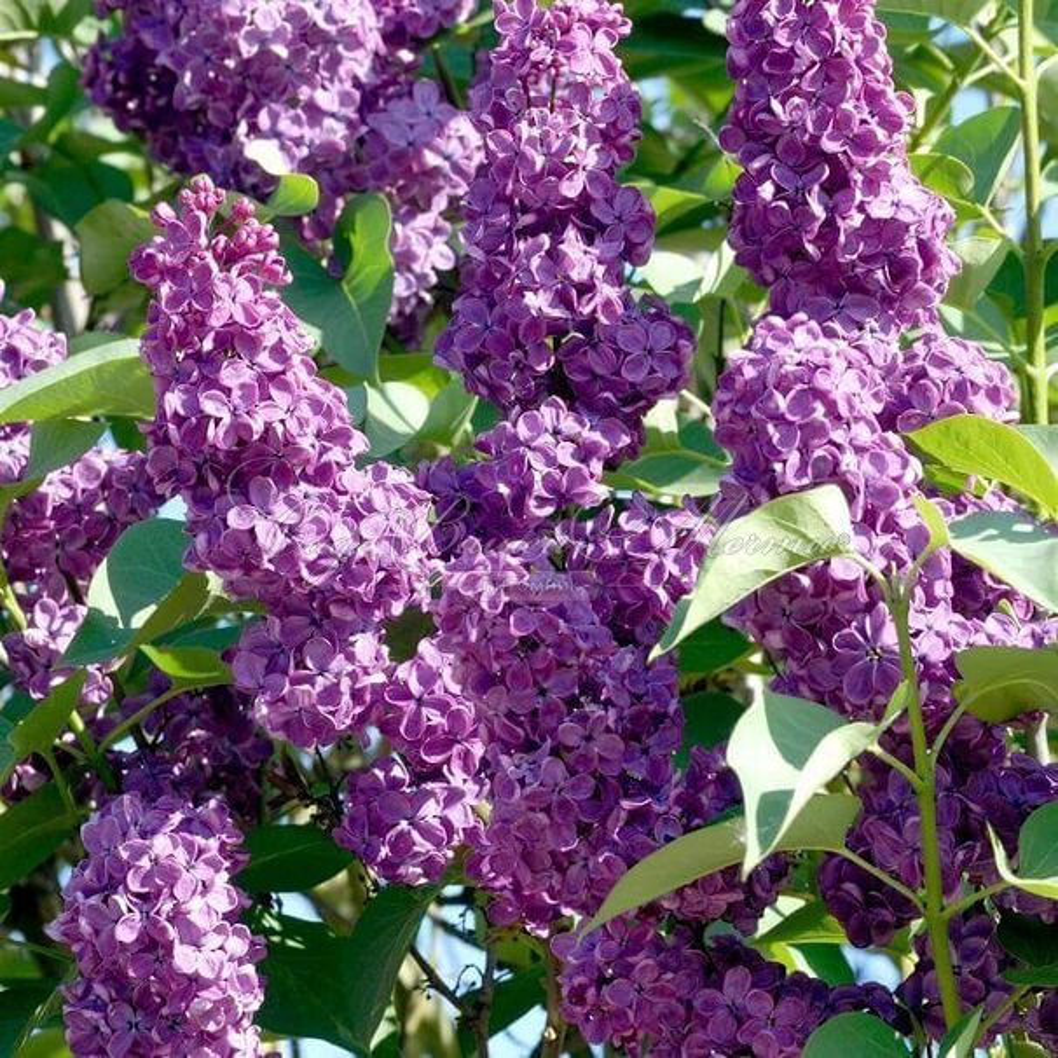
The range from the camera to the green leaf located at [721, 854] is 96.2 cm.
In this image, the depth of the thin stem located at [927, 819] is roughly 98.0 cm.
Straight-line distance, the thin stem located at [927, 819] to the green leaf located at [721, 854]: 6.1 cm.
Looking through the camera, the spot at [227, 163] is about 135.8 cm away.
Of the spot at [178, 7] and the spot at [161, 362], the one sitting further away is the spot at [178, 7].
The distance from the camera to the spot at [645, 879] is 95.9 cm.
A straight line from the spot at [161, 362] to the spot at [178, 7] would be 37.0 cm long.
